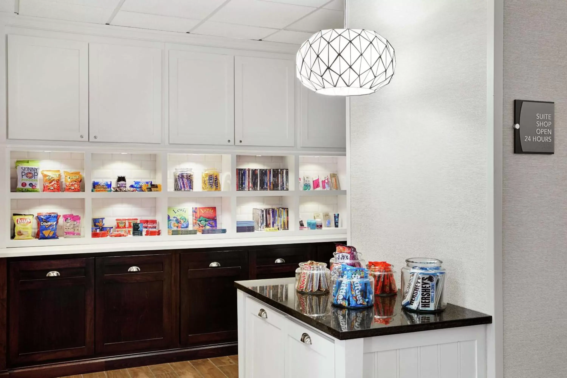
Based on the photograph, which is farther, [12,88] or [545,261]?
[12,88]

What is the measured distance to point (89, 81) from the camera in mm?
4129

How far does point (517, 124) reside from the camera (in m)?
2.08

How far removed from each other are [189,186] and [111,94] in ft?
3.27

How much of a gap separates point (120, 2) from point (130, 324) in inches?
92.2

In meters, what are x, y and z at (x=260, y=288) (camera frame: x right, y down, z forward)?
(-0.11, 0.49, 2.57)

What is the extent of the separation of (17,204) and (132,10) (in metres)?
1.80

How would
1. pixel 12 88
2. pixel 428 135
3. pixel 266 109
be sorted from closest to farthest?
pixel 428 135 < pixel 12 88 < pixel 266 109

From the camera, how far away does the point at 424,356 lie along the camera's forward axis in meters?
1.97

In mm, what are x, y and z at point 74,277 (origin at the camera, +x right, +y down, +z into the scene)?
(-1527, 644, 3859)

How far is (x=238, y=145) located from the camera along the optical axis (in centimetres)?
459

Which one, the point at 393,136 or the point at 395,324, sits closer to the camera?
the point at 395,324

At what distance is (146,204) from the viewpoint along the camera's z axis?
15.2 feet

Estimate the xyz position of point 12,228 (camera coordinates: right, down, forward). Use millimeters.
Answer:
(-2129, 306, 4148)

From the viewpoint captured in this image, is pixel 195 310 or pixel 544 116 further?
pixel 195 310

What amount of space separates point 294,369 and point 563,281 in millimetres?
1165

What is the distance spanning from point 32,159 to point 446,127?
3376 mm

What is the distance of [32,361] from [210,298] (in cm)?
134

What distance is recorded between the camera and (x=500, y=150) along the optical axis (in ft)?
6.71

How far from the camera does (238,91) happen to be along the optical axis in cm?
459

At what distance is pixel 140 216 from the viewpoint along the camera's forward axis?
15.1 feet

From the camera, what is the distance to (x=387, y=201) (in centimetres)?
270

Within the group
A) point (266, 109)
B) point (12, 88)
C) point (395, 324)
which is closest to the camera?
point (395, 324)
